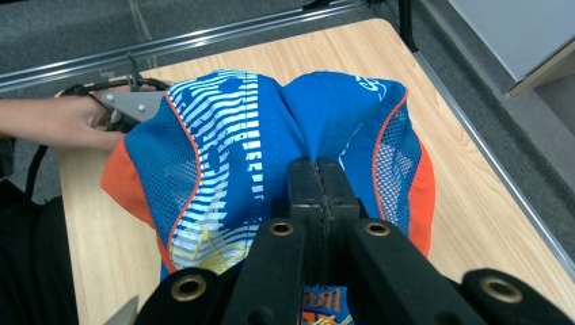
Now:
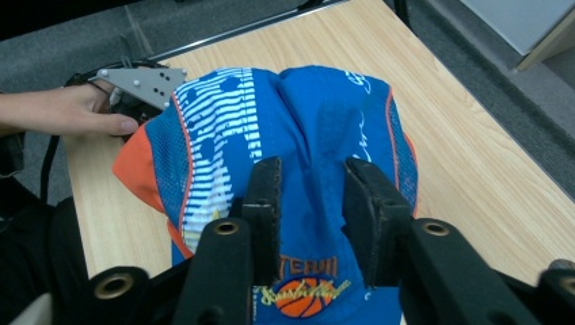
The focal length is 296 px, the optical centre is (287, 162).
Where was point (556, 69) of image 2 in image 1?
[546, 98]
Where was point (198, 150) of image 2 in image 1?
moved
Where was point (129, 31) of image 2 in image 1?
[127, 12]
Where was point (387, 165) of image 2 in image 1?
hidden
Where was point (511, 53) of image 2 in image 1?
[506, 77]
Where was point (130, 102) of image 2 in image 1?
[132, 122]
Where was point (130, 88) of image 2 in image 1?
[135, 113]
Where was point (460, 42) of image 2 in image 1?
[459, 61]
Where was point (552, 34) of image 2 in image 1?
[546, 65]
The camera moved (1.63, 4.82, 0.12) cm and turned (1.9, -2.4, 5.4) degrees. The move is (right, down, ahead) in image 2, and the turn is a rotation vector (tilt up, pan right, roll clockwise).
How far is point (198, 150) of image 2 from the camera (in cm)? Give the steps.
In image 1: it moved, so can't triangulate
Depth ≈ 14.1 cm
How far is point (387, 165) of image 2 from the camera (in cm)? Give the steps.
In image 1: hidden, so can't triangulate
Depth ≈ 14.2 cm
